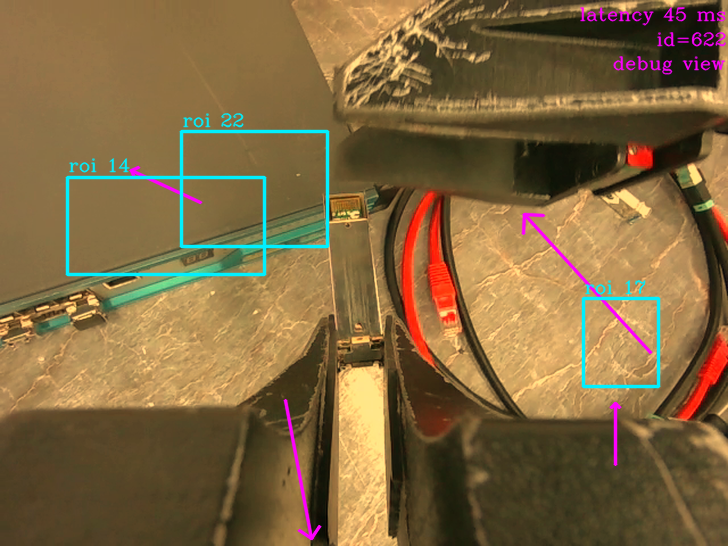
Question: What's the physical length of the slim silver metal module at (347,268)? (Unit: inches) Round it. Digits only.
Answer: 2

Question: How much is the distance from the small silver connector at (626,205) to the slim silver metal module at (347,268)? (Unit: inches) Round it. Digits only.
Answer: 11

